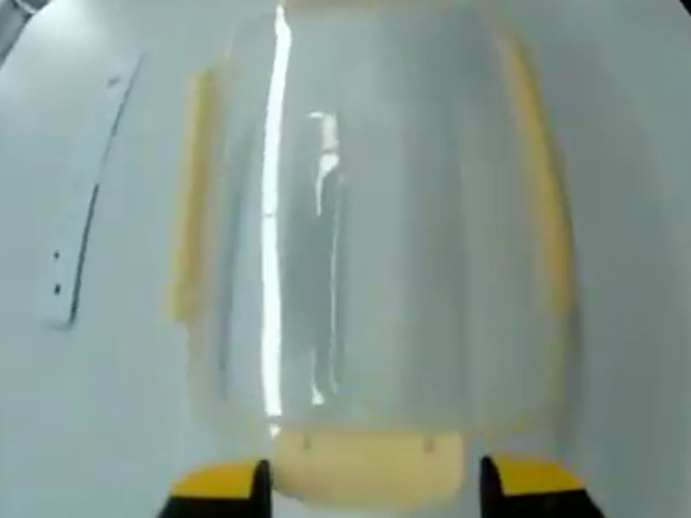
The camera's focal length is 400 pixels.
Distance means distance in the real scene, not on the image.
Q: distance between point (231, 364) and point (410, 420)?
111 mm.
Which is closest to the camera between point (203, 99) and point (539, 71)?
Point (539, 71).
From this vantage point, how far off is point (410, 420)?
192 mm.
